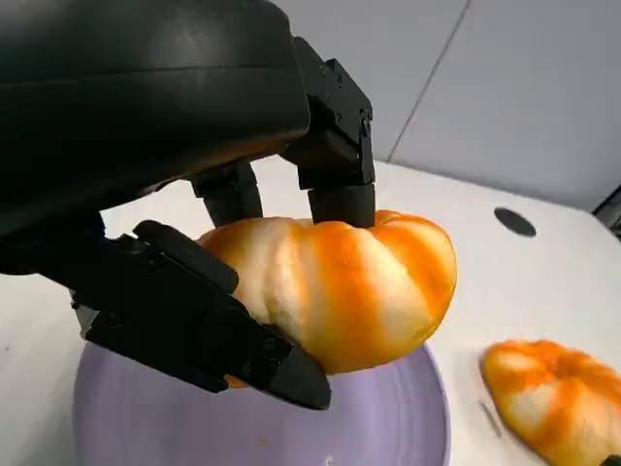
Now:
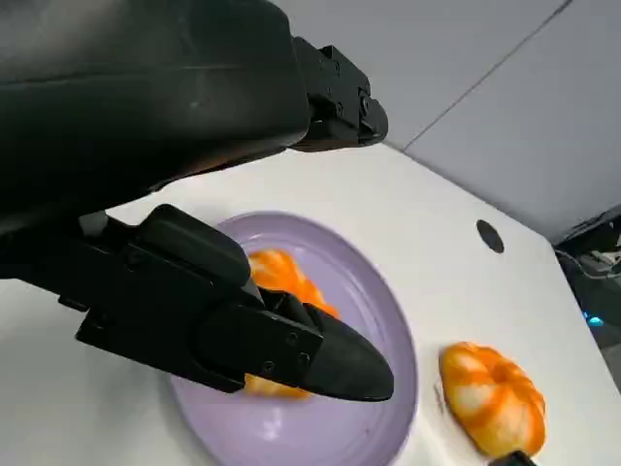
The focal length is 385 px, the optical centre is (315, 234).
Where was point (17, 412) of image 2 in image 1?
out of view
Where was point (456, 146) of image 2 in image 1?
[443, 136]
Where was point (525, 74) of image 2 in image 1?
[485, 37]
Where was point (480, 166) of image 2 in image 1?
[478, 151]
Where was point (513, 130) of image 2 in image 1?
[498, 101]
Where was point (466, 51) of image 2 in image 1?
[412, 33]
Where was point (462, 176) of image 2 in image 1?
[463, 168]
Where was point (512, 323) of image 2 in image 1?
[572, 311]
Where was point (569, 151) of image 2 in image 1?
[570, 106]
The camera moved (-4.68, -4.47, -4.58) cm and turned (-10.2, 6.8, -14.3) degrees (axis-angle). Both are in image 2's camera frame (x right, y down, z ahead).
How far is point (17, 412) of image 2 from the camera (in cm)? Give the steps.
Same point in image 1: out of view, so can't triangulate
Depth by eye ≈ 17.8 cm
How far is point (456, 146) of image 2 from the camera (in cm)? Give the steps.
Same point in image 1: (443, 136)
Lens distortion: small
Without the rotation = (443, 136) rotated by (10.2, -6.8, 14.3) degrees = (429, 95)
Disparity in y = 95 - 146 = -51 px
Pixels from centre = 95 - 234 = -139 px
Depth = (focal length · move down - pixels from centre · move ahead) / disparity = (385 · (-4.47) - (-139) · (-4.58)) / (-51) = (-1720.95 - 636.62) / (-51) = -2357.57 / (-51) = 46.2 cm
